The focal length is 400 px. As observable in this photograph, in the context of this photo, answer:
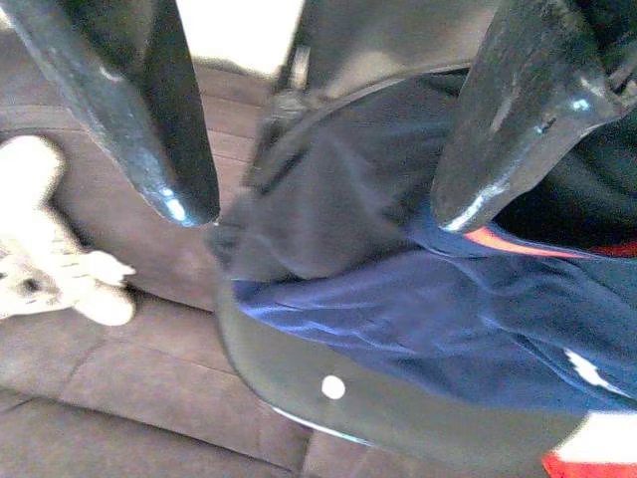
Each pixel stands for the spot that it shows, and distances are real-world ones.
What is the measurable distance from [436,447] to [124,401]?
2.376ft

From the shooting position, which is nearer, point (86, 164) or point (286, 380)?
point (286, 380)

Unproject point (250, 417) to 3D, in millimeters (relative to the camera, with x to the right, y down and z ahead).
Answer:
(-158, 404, 906)

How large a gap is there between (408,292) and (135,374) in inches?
33.08

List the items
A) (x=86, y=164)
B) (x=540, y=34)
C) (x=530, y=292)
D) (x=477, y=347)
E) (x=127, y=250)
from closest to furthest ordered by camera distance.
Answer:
1. (x=540, y=34)
2. (x=530, y=292)
3. (x=477, y=347)
4. (x=86, y=164)
5. (x=127, y=250)

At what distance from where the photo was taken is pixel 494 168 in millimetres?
73

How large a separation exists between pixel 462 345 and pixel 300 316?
0.10 meters

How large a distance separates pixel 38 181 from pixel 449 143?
2.231 ft

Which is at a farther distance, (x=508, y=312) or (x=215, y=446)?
(x=215, y=446)

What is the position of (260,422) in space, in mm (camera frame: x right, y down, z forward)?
(-137, 418, 912)

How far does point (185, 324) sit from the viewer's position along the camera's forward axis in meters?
0.93

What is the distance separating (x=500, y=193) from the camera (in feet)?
0.25

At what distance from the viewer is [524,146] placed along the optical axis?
0.214 feet

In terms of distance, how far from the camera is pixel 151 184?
0.247ft

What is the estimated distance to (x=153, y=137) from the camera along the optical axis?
0.214ft

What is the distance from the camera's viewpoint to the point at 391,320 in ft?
0.77

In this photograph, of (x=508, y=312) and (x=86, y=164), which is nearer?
(x=508, y=312)

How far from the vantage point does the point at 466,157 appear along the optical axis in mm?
85

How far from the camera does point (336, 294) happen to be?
0.22m

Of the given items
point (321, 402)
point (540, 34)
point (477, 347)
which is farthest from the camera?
point (321, 402)

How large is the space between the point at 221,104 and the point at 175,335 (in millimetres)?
528

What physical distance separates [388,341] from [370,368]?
0.385 feet

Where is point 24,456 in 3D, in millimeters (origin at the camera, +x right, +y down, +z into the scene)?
(-591, 433, 792)
